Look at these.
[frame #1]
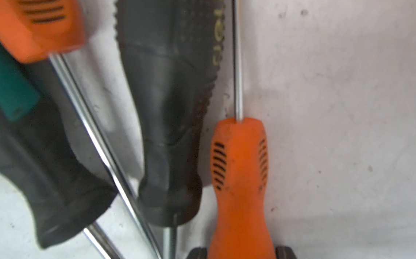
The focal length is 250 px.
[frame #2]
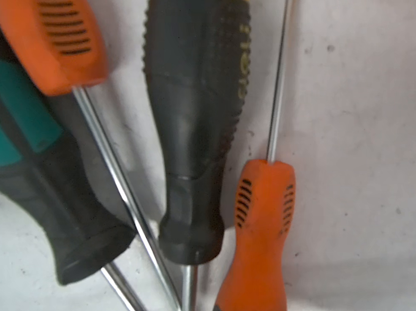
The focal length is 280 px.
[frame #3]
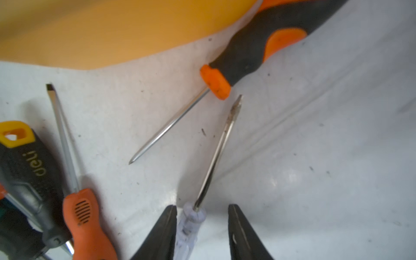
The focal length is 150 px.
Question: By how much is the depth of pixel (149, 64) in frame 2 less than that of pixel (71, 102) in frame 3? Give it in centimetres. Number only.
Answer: 2.6

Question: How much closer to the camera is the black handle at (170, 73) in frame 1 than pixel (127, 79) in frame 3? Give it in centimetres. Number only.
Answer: 3.0

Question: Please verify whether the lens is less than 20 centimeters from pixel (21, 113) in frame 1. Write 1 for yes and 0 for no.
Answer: 1

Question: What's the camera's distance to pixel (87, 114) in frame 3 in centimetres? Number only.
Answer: 10.1

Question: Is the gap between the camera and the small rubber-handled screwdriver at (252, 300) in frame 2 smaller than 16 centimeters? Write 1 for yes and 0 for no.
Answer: 1

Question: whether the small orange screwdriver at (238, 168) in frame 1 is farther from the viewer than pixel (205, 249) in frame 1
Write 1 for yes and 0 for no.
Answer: 0

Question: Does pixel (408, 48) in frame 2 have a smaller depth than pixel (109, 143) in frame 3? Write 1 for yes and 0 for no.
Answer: 1

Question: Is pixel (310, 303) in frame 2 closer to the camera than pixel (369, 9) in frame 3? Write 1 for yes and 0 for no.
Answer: 0

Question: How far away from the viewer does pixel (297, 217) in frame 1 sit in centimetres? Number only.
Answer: 8.8

